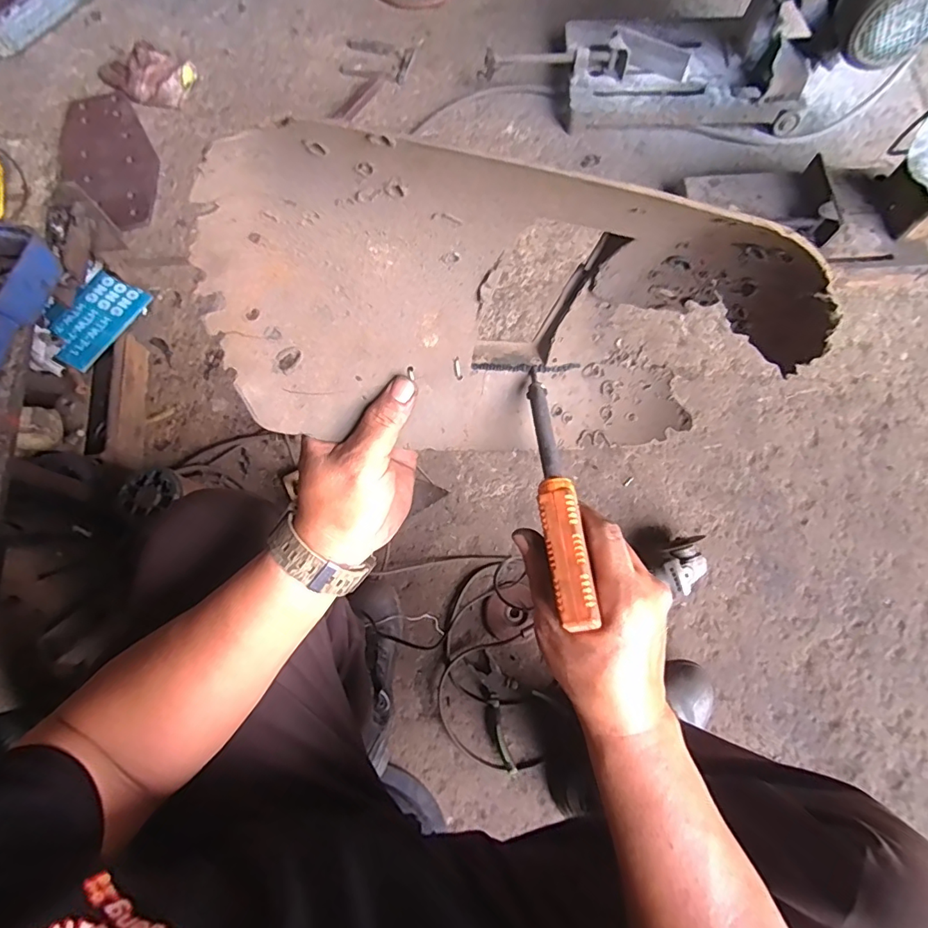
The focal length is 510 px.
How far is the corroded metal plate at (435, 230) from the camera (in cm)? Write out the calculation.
Edge pixels: (189, 254), (831, 336)
True size ≈ 35.5 cm
Apparent size = √((831 − 189)² + (336 − 254)²) = 647 px
Distance from the camera = focal length × true size ÷ apparent size = 510 × 35.5 ÷ 647 = 28.0 cm
